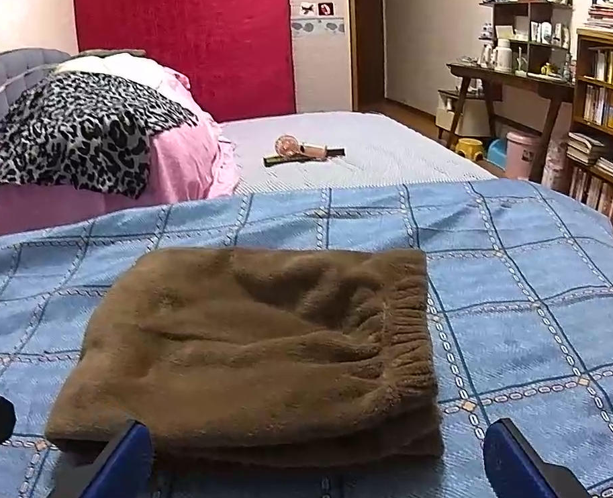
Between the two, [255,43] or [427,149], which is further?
[255,43]

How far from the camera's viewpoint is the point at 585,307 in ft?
1.340

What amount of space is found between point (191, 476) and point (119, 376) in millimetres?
95

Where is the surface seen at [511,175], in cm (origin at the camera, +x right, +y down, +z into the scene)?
(140.2, -54.7, 258.3)

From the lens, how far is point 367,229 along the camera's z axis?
0.594 meters

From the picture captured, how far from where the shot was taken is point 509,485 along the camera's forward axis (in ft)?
0.294

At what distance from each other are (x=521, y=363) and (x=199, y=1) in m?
3.477

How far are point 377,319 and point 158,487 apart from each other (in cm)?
21.8

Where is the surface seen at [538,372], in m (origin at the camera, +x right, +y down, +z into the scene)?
(0.223, 0.112, 0.339)

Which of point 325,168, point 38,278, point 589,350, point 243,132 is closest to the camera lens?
point 589,350

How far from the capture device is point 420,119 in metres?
4.598

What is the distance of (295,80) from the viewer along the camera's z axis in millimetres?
3436

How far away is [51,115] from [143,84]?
0.449 m

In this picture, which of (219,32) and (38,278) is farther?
(219,32)

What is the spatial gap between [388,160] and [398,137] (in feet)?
1.527

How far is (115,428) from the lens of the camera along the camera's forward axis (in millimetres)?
249

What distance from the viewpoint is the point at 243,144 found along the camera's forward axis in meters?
1.965

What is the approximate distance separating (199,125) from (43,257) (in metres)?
1.024

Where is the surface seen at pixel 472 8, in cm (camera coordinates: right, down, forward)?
(147.1, -226.8, 311.2)

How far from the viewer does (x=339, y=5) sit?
3.368 metres

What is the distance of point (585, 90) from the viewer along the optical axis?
1.917m

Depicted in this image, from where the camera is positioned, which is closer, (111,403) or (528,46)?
(111,403)

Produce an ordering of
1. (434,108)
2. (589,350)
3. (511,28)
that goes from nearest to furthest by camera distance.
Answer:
(589,350), (511,28), (434,108)
